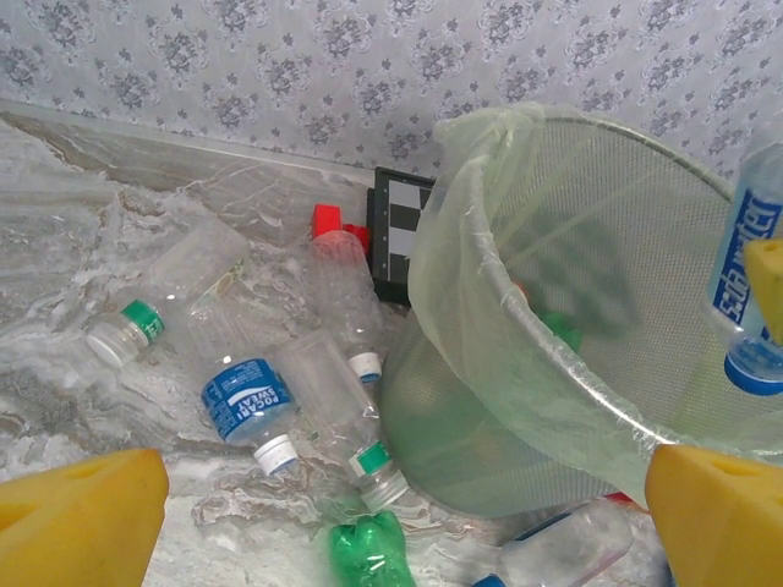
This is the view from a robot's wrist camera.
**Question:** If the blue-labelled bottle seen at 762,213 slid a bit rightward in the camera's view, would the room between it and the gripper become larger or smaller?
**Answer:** larger

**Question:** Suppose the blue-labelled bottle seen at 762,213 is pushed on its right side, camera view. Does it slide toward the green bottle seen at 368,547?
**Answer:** yes

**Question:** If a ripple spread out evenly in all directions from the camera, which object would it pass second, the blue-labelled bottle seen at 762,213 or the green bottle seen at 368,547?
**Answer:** the green bottle

